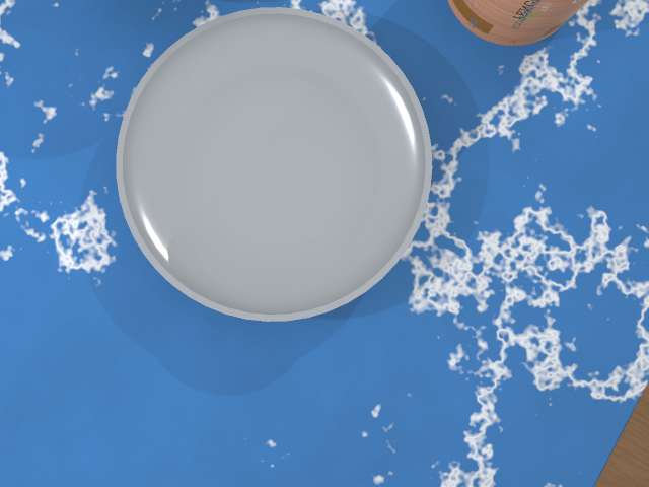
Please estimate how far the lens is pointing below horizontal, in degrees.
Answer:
88°
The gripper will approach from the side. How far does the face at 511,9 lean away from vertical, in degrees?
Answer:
1°
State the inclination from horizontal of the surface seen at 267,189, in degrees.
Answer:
0°
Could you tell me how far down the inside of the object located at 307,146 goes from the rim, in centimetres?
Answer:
1.5 cm
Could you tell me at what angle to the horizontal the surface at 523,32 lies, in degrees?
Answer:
88°
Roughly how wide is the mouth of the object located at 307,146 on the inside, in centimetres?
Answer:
15.9 cm
